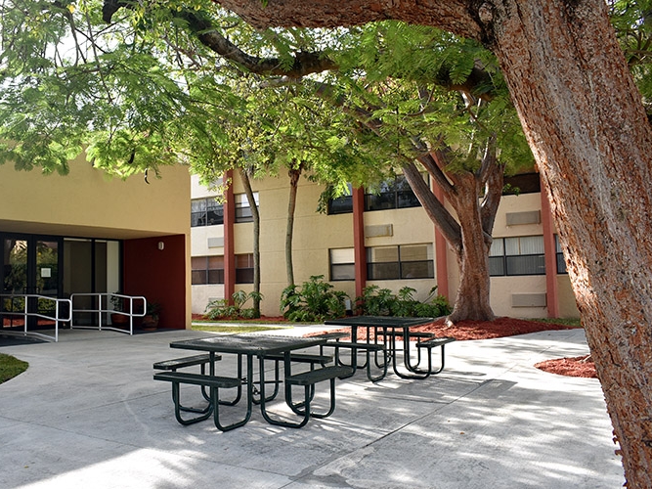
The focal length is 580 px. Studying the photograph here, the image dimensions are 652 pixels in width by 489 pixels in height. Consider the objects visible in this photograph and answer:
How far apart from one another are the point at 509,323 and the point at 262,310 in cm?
1202

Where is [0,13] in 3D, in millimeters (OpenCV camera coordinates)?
(-3849, -2733, 6692)

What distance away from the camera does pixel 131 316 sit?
14.8 metres

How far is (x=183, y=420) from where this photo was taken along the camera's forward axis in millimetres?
6008

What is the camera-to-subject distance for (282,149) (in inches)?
519

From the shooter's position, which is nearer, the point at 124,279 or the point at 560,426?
the point at 560,426

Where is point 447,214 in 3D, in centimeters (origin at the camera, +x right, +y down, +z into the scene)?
(341, -84, 1634)

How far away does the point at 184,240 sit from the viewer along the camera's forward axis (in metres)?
17.3

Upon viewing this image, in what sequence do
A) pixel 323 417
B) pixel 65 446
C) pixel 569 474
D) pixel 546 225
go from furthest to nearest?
1. pixel 546 225
2. pixel 323 417
3. pixel 65 446
4. pixel 569 474

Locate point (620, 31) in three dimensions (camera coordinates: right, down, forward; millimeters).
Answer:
(3302, -2388, 6567)

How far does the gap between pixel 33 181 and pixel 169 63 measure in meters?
5.02

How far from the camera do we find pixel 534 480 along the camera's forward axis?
13.7 ft

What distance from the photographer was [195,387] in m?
7.96

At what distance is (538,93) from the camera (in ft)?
8.56

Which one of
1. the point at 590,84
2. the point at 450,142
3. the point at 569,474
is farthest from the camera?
the point at 450,142

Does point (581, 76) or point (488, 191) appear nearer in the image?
point (581, 76)

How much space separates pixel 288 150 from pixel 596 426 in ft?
27.7

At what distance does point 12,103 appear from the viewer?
6.82 meters

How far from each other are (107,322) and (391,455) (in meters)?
14.9

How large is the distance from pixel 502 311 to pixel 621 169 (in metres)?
18.9

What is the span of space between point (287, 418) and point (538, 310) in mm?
15828

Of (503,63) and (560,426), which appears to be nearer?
(503,63)

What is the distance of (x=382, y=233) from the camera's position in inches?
891
